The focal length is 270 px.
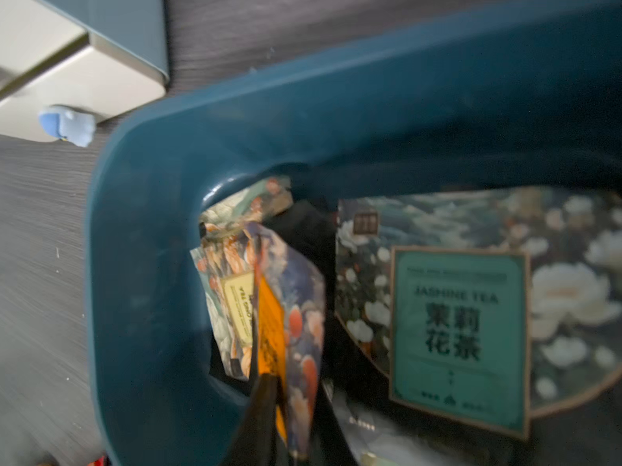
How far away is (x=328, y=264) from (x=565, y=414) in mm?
76

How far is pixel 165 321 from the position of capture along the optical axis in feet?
0.46

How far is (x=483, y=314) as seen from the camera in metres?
0.08

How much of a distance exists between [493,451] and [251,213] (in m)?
0.12

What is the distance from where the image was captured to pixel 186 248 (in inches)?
5.77

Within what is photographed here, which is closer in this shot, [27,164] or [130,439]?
[130,439]

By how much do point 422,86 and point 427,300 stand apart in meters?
0.06

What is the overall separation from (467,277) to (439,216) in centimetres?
1.9

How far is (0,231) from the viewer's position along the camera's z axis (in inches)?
11.34

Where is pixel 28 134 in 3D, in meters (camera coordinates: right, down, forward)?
(-0.242, -0.079, 0.212)

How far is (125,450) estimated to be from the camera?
0.12 meters

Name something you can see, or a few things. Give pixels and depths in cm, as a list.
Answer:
- green jasmine sachet (457, 335): 8.4 cm

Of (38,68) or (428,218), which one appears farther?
(38,68)

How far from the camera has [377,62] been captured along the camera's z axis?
0.07 metres

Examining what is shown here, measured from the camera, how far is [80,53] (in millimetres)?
134

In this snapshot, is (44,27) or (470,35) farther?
(44,27)

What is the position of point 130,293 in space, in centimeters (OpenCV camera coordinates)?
(-8.9, 2.8, 12.5)

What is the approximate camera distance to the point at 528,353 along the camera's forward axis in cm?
7.7
